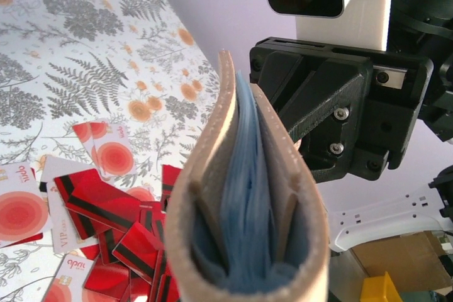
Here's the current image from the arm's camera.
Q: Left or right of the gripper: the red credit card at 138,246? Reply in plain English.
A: Pretty sure it's left.
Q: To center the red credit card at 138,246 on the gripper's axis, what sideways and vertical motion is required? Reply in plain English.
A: The gripper should go 16.3 cm left and 20.6 cm down.
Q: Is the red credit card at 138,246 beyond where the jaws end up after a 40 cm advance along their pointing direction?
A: No
